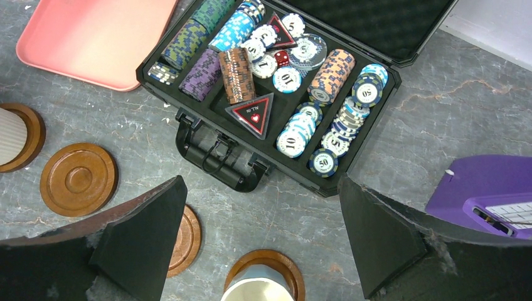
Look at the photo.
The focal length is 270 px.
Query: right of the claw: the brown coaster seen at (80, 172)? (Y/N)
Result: N
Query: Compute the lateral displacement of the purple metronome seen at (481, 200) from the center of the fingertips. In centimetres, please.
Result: Right 26.1 cm
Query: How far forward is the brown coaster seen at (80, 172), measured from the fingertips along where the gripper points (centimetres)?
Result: Around 14.7 cm
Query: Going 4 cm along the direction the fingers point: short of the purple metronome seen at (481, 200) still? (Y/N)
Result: Y
